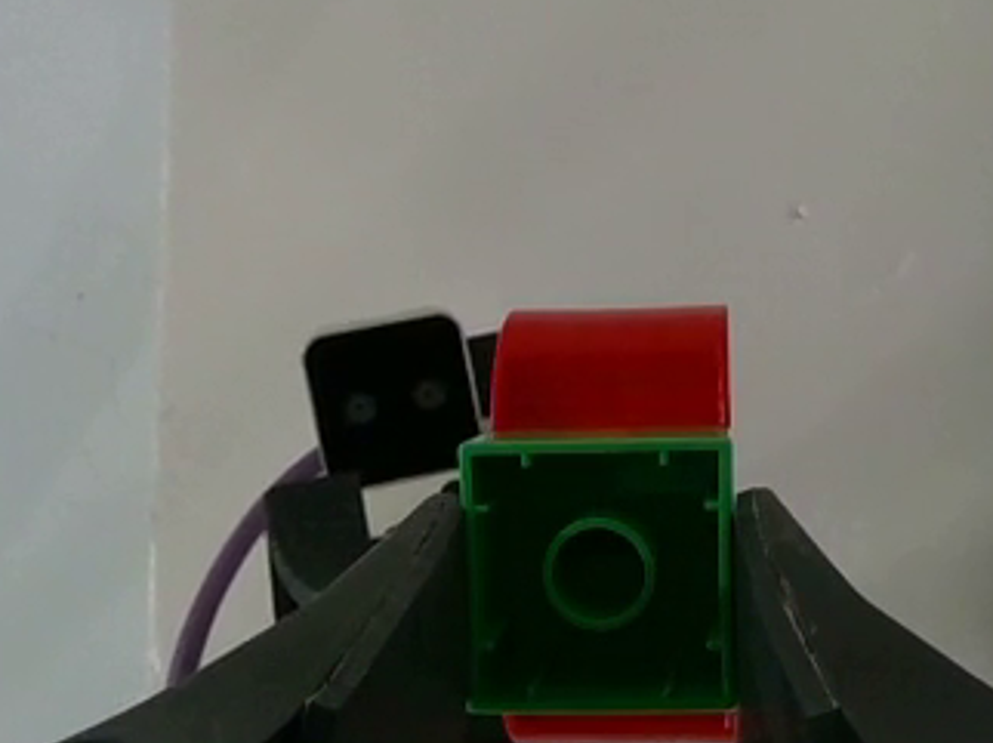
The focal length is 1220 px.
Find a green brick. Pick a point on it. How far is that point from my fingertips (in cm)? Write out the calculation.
Where the fingertips would meet: pixel (607, 512), depth ≈ 14.9 cm
Green brick: pixel (599, 578), depth ≈ 14.2 cm
Ahead = object depth − fingertip depth = 14.2 − 14.9 = -0.7 cm
Right of the fingertips ≈ -0.1 cm
Down from the fingertips ≈ 0.7 cm
Straight-line distance = √(ahead² + right² + down²) = √((-0.7)² + (-0.1)² + 0.7²) = 1.0 cm
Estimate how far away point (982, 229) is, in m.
0.720
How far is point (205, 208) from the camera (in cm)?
74.9
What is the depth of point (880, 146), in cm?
71.6
